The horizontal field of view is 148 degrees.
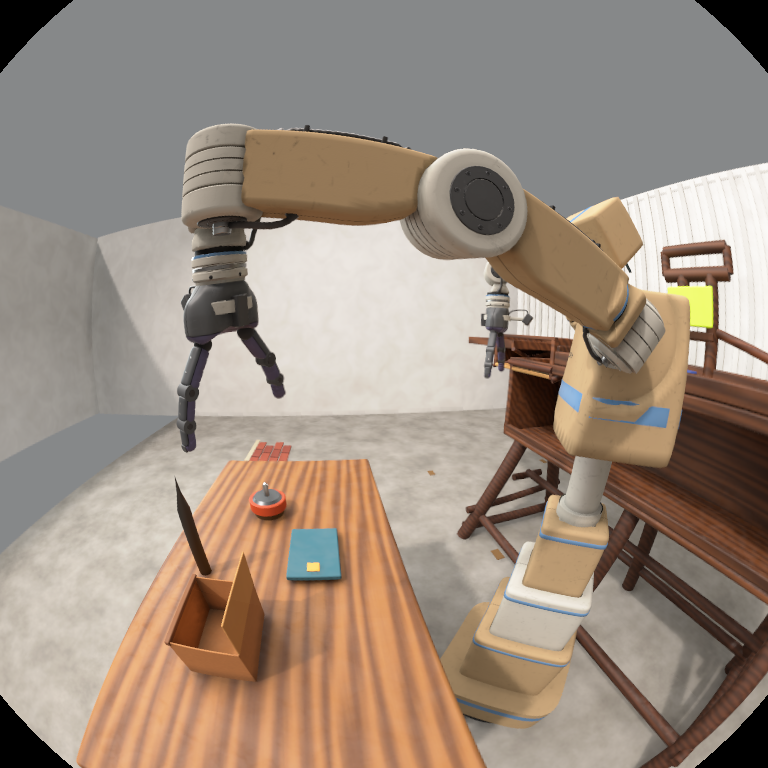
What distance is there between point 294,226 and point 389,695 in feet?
16.440

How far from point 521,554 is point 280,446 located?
3.041 metres

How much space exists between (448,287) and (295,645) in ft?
16.261

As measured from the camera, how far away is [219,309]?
24.6cm

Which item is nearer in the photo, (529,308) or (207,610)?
(207,610)

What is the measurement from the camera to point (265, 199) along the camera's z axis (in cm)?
16.9

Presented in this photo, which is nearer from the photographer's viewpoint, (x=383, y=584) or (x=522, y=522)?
(x=383, y=584)

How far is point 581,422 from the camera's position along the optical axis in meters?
0.425

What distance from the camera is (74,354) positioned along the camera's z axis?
316.7 centimetres

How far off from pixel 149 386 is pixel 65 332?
6.482ft

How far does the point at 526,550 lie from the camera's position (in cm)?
75.8

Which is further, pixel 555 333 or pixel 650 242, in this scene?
pixel 555 333

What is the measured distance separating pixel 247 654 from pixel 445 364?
15.952ft

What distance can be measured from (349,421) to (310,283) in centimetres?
219.4

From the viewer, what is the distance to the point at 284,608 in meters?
0.449

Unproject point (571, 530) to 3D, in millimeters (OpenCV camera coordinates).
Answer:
(443, 346, 547)

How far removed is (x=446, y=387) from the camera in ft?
16.412

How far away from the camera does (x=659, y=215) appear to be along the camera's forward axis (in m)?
1.586

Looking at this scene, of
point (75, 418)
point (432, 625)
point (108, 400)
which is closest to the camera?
point (432, 625)

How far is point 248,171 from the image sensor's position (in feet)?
0.518

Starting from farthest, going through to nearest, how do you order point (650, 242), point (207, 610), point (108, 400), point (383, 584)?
point (108, 400), point (650, 242), point (383, 584), point (207, 610)

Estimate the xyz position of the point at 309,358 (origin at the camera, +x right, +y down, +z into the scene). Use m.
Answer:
(-1.153, -0.395, 4.502)

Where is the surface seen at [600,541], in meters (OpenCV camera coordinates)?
(0.505, 0.368, 0.497)
